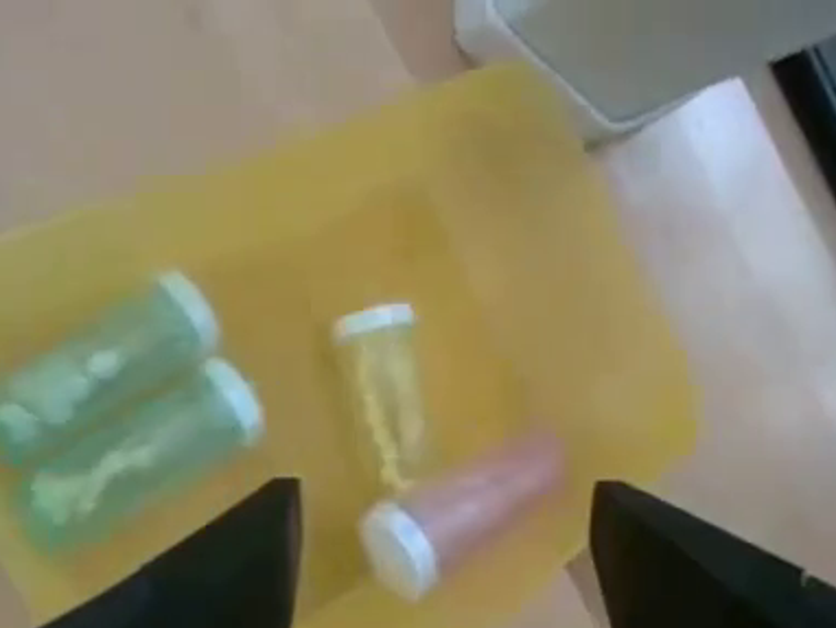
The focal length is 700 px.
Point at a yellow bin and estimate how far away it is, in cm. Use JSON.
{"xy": [600, 307], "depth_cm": 23.8}
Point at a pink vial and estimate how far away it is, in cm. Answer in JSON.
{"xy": [462, 508], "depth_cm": 22.8}
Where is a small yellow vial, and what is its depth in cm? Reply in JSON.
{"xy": [386, 392], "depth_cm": 24.7}
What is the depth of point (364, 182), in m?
0.258
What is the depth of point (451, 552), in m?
0.223
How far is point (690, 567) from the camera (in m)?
0.073
